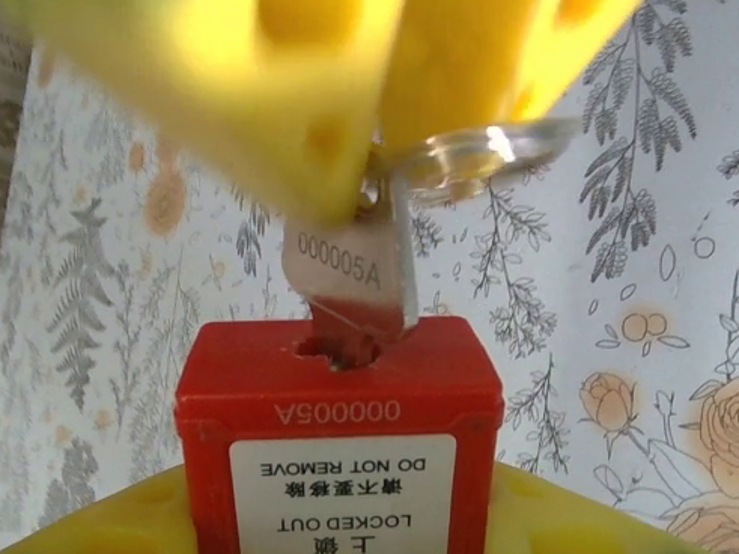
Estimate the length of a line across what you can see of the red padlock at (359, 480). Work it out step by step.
True span ≈ 3.6 cm
Opposite edges: (188, 480), (489, 480)
Apparent span = 489 − 188 = 301 px
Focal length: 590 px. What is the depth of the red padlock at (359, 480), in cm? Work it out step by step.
Depth = focal length × true span / apparent span = 590 × 3.6 / 301 = 7.1 cm
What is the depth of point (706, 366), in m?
0.18
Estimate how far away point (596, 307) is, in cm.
20.1
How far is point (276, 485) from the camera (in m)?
0.07
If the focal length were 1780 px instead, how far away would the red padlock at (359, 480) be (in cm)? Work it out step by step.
Depth = focal length × true span / apparent span = 1780 × 3.6 / 301 = 21.3 cm
